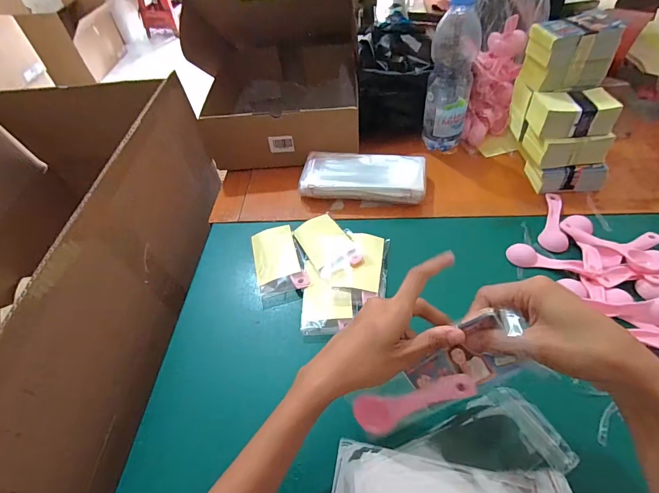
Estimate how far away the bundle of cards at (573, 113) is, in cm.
50.1
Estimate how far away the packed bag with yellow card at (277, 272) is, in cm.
48.6
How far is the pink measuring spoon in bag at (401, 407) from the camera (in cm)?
30.5
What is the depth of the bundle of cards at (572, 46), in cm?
50.1
